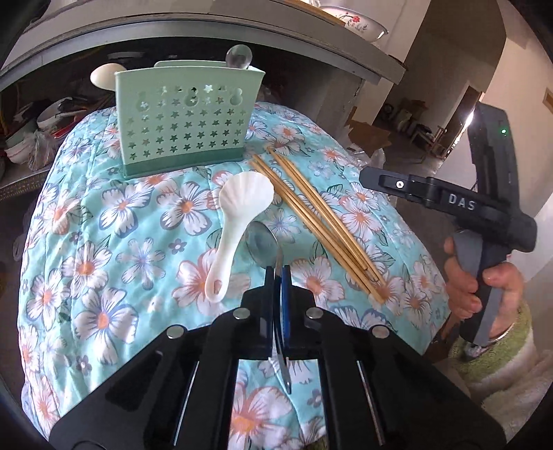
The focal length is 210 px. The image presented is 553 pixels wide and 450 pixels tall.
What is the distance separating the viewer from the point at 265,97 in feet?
2.09

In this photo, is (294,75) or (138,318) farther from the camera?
(294,75)

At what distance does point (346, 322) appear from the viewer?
186 mm

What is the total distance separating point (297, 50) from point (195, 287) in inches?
20.64

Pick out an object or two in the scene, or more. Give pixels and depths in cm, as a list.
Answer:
- metal spoon (262, 243): 21.9 cm
- mint-green perforated utensil holder (186, 120): 22.4 cm
- white shell-shaped spoon (238, 214): 24.0 cm
- floral quilt (144, 222): 19.4 cm

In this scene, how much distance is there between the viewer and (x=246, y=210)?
246mm

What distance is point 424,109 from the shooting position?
10.531 ft

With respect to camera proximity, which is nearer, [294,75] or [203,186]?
[203,186]

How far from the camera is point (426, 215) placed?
1.64m

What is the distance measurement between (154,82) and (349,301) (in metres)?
0.32

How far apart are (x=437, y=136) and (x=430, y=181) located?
4010 millimetres

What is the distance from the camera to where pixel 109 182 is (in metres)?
0.20

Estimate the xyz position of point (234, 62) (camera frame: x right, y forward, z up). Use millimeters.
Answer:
(-60, 231, 218)

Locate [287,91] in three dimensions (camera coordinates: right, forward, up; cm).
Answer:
(3.5, 69.2, 48.2)

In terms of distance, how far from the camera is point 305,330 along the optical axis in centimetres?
7.6

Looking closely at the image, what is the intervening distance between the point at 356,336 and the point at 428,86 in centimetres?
506.7

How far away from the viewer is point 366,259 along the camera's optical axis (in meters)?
0.25

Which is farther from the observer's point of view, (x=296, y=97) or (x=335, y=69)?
(x=296, y=97)
